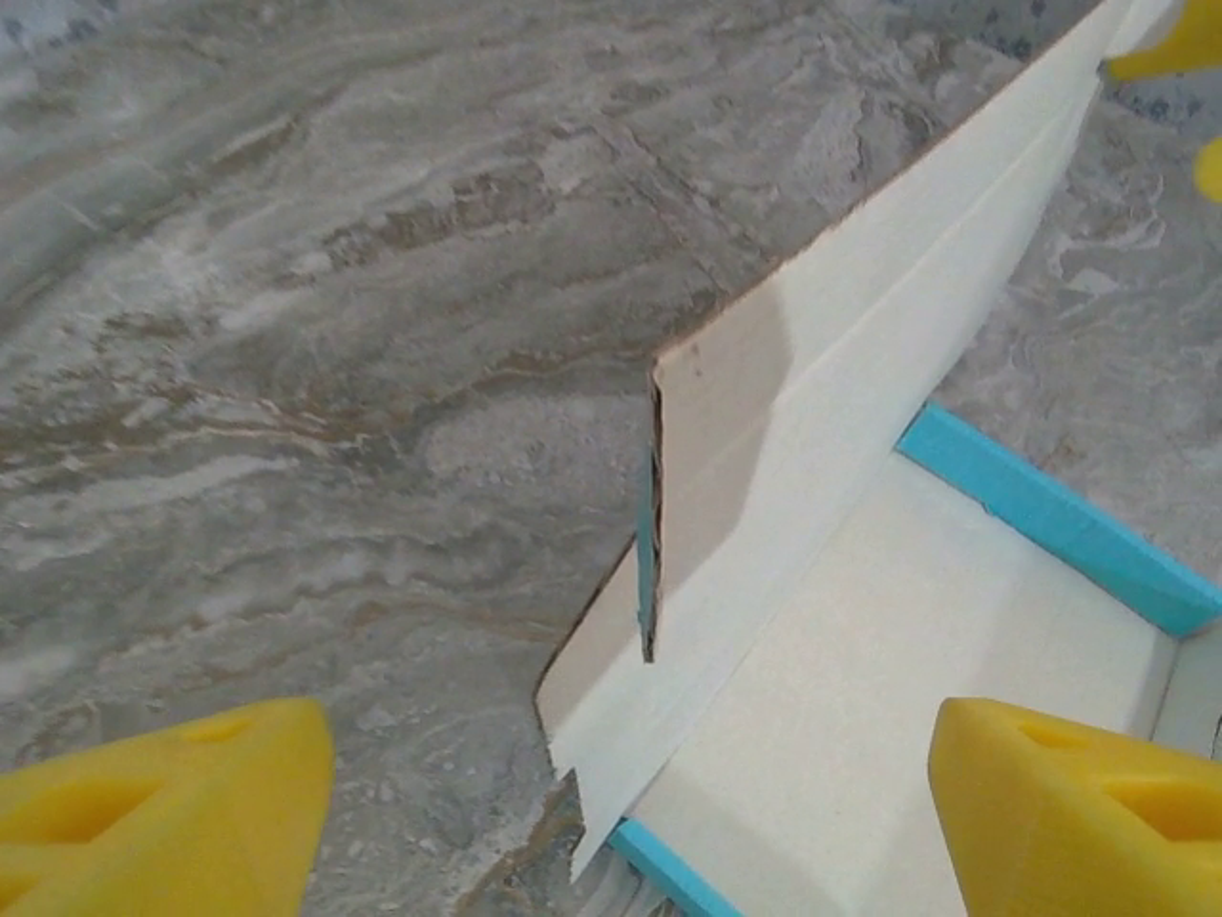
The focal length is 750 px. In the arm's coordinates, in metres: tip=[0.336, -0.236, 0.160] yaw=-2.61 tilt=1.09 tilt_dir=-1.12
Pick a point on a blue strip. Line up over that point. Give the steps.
Blue strip: at (1177, 600)
Spot straight below the gripper: (559, 887)
Error right in the image ≈ 0.223 m
Error up in the image ≈ 0.095 m
Image right, in the arm's axes = (cos(yaw), sin(yaw)) = (cos(-2.61), sin(-2.61)) = (-0.862, -0.507)
Image up, in the arm's axes = (-sin(yaw), cos(yaw)) = (0.507, -0.862)
Move = error right × image right + error up × image up = 0.223 × (-0.862, -0.507) + 0.095 × (0.507, -0.862) = (-0.144, -0.195) m
New position = tip + move = (0.336, -0.236) + (-0.144, -0.195) = (0.192, -0.431) m
Distance to move = √((-0.144)² + (-0.195)²) = 0.242 m
Lined up already (within 0.02 m)? 0.242 ≥ 0.02, so no
